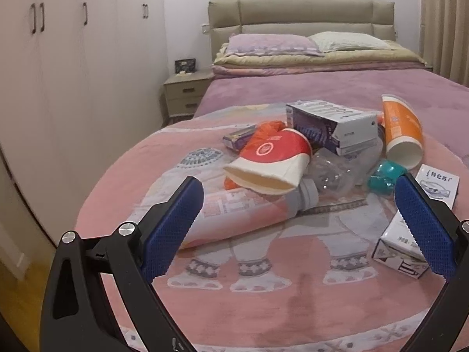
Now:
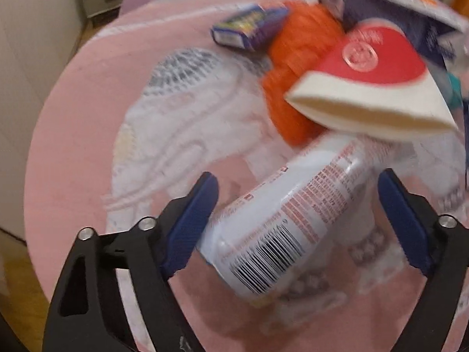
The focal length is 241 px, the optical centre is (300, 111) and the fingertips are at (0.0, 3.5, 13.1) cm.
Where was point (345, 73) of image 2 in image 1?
[252, 157]
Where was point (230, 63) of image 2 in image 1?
[228, 158]
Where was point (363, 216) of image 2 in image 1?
[259, 248]
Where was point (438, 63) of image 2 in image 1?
[335, 152]
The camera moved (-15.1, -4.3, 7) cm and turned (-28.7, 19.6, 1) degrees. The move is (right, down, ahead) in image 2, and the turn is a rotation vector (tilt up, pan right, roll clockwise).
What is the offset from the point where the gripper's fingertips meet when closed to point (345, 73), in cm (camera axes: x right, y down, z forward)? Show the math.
Same point in image 1: (252, 157)
Lens distortion: small
Corrected for the turn = (252, 157) rotated by (28.7, -19.6, -1) degrees = (151, 31)
Shift in x = 151 - 345 = -194 px
Pixels from centre = 151 - 300 = -149 px
Depth = (focal length * move right - pixels from centre * move ahead) / shift = (241 * (-15.1) - (-149) * 7) / (-194) = (-3639.1 - (-1043)) / (-194) = -2596.1 / (-194) = 13.4 cm
Right of the camera = (x - centre x) * depth / focal length = (345 - 300) * 13.4 / 241 = 2.5 cm
Down from the camera = (y - centre y) * depth / focal length = (73 - 111) * 13.4 / 241 = -2.1 cm
From the fingertips = (right, down, depth) - fingertips = (2.5, -2.1, 13.4) - (0.0, 3.5, 13.1) = (2.5, -5.6, 0.3) cm
Between the fingers? no
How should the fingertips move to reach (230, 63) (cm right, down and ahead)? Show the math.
Same point in image 1: (228, 158)
Lens distortion: small
Corrected for the turn = (228, 158) rotated by (28.7, -19.6, -1) degrees = (117, 32)
Shift in x = 117 - 230 = -113 px
Pixels from centre = 117 - 300 = -183 px
Depth = (focal length * move right - pixels from centre * move ahead) / shift = (241 * (-15.1) - (-183) * 7) / (-113) = (-3639.1 - (-1281)) / (-113) = -2358.1 / (-113) = 20.9 cm
Right of the camera: about -6.3 cm
Down from the camera: about -4.4 cm
From the fingertips = (right, down, depth) - fingertips = (-6.3, -4.4, 20.9) - (0.0, 3.5, 13.1) = (-6.3, -7.9, 7.8) cm
Between the fingers? no
